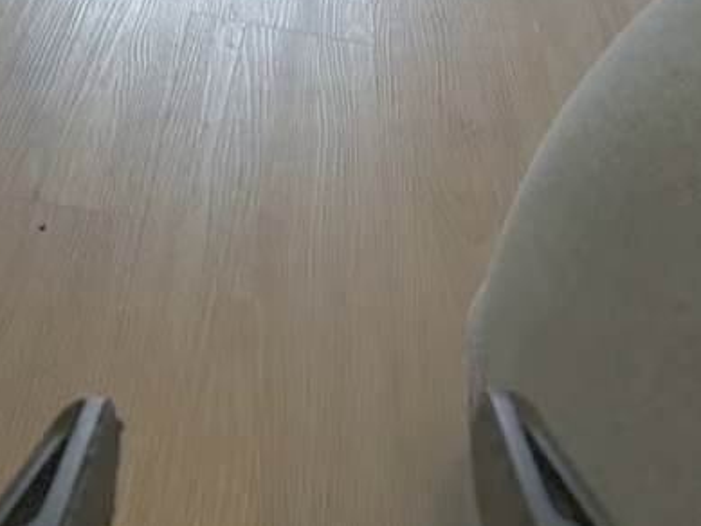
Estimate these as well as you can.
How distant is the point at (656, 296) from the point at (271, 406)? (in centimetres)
29.5cm
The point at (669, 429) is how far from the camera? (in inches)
10.9in
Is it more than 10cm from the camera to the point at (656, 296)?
yep
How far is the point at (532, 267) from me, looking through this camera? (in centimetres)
38.8cm
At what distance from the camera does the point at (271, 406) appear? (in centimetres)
53.8cm
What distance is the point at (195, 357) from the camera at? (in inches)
21.7in
